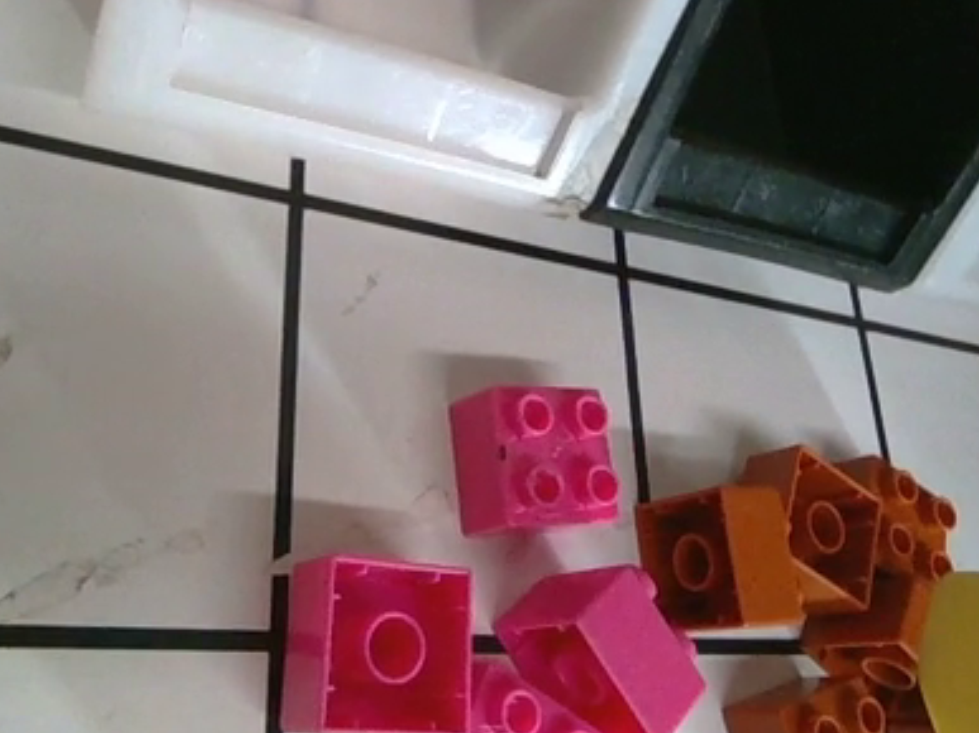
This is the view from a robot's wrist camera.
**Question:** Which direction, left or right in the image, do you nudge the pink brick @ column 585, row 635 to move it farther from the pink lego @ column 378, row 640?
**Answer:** Right.

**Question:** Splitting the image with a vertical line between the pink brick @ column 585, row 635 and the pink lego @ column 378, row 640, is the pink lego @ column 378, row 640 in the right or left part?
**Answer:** Left.

